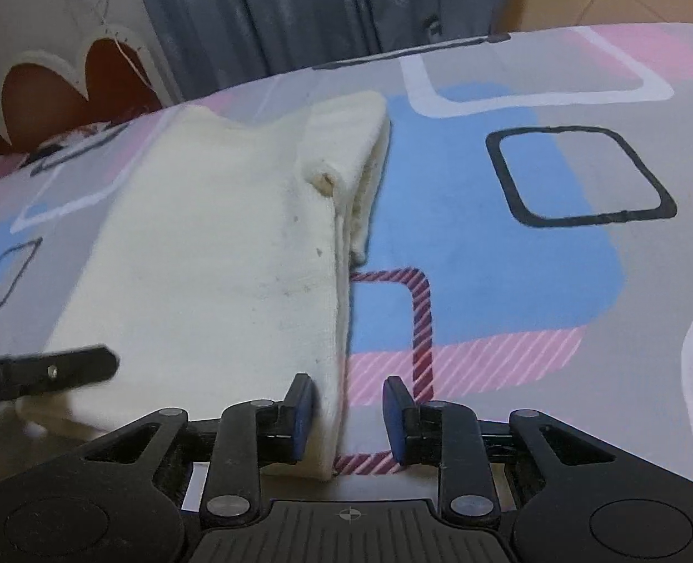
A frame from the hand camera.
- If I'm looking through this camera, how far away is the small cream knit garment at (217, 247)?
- It's roughly 19.8 centimetres from the lens.
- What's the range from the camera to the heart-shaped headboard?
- The heart-shaped headboard sits about 133.0 centimetres away.
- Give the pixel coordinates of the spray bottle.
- This image doesn't seem to have a spray bottle in it.
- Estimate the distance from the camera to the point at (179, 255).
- Around 19.8 centimetres.
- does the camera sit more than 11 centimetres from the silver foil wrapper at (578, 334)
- This photo doesn't show any silver foil wrapper.
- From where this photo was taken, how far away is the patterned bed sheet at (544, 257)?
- Depth: 18.7 centimetres.
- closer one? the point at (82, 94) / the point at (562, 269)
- The closer one is the point at (562, 269).
